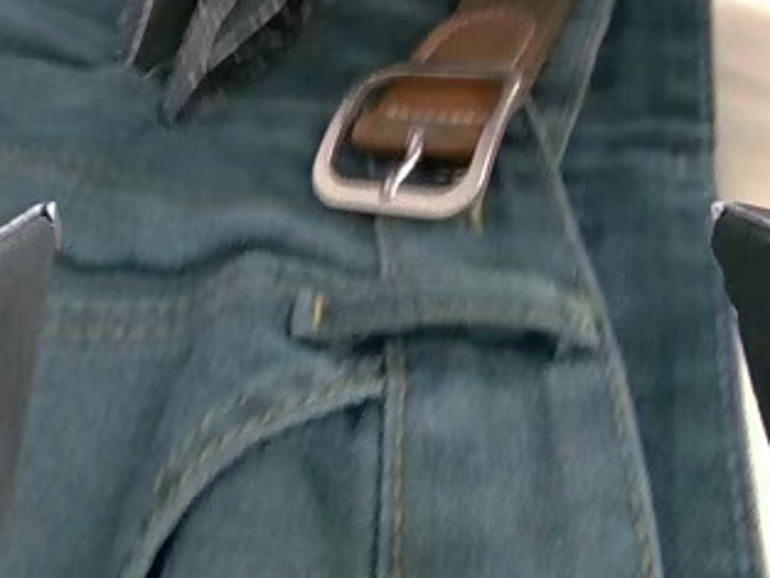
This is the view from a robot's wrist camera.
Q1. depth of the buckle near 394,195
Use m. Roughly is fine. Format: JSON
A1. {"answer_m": 0.22}

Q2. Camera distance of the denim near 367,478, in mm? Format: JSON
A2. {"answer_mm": 165}

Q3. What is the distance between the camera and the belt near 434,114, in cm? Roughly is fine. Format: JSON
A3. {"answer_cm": 24}

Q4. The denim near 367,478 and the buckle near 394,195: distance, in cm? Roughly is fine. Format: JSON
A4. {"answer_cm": 7}

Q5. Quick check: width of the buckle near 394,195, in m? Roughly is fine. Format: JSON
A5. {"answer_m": 0.04}

